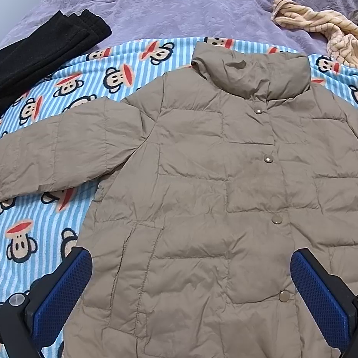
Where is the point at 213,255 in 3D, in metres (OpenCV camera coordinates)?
(0.042, 0.093, 0.278)

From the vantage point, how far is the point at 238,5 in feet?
1.957

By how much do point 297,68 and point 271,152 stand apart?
0.192 m

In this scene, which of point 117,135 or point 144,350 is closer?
point 144,350

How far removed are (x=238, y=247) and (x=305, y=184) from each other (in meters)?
0.152

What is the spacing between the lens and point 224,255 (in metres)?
0.276

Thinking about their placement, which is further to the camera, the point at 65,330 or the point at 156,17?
the point at 156,17

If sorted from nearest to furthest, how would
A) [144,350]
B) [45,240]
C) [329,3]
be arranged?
[144,350] → [45,240] → [329,3]

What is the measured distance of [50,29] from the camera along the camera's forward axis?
1.829 ft

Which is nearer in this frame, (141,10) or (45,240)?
(45,240)

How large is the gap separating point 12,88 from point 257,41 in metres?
0.639

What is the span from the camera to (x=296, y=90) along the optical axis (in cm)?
39.4

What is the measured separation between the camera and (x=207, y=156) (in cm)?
36.4

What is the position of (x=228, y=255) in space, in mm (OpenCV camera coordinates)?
(60, 93, 275)

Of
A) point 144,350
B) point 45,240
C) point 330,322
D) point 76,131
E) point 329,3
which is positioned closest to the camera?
point 330,322

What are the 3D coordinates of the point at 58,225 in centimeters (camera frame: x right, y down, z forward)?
(-19.5, 7.5, 34.4)

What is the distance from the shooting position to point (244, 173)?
0.344 m

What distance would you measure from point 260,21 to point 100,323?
0.800 meters

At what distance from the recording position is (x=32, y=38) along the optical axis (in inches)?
21.62

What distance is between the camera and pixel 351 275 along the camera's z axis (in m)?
0.246

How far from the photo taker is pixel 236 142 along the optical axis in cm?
37.5

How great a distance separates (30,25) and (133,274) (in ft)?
3.197

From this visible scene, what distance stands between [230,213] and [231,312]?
0.423ft
